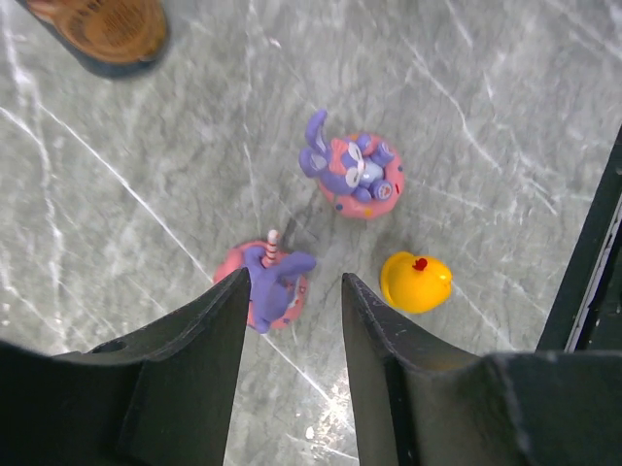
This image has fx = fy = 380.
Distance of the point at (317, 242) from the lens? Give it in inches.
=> 11.1
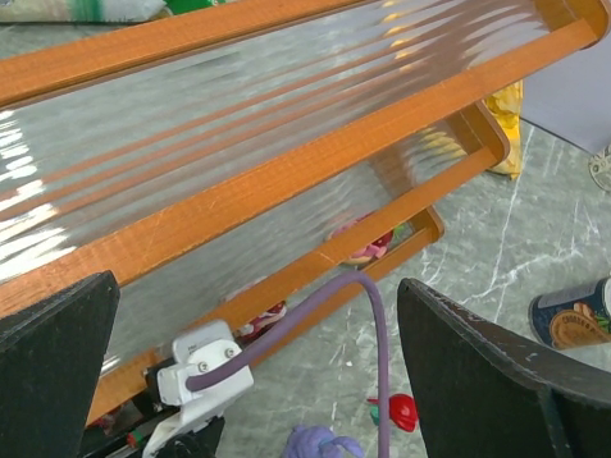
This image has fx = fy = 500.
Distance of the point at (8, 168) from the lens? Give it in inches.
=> 7.5
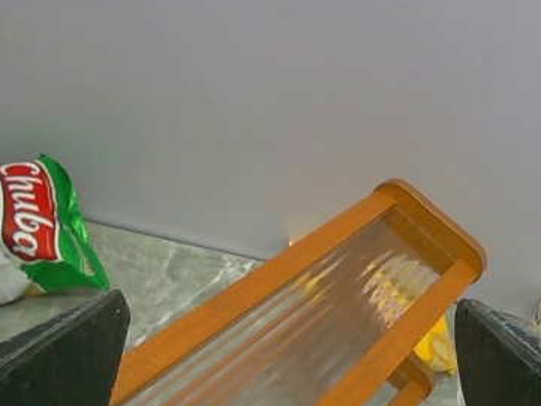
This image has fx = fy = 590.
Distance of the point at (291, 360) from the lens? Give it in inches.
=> 13.4
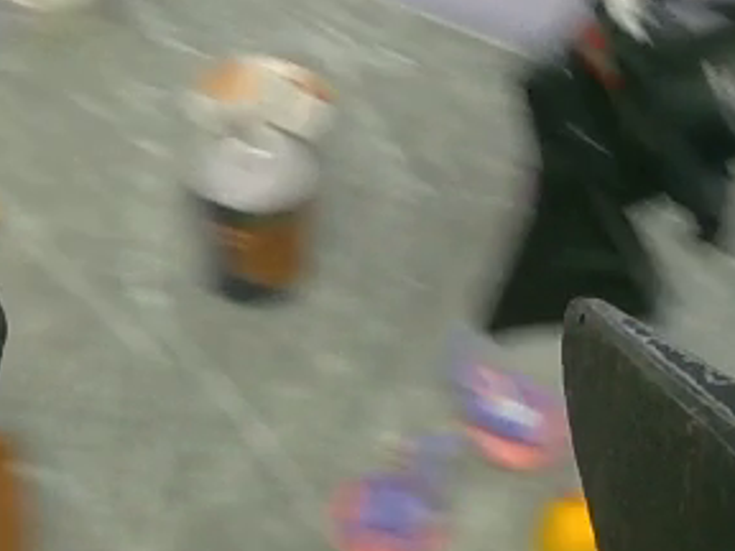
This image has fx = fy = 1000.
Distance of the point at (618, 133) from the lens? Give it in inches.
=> 13.1
